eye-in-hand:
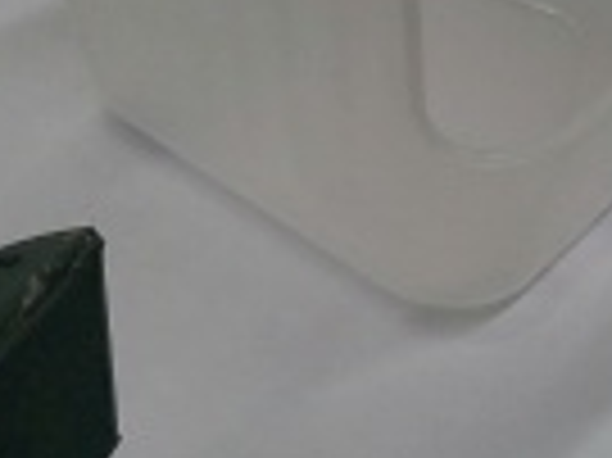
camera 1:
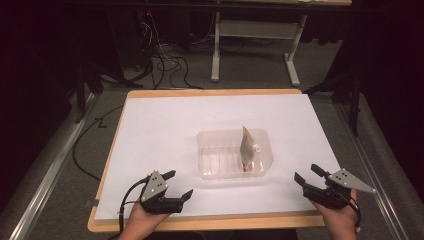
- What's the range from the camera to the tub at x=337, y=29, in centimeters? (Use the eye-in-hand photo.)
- Roughly 16.7 centimetres.
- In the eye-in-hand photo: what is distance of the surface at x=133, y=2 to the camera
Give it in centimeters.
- Roughly 21.1 centimetres.
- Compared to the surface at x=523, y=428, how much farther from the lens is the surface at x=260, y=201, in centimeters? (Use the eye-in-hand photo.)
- Roughly 4.0 centimetres.
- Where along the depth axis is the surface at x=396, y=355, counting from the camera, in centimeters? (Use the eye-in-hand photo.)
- Roughly 19.9 centimetres.
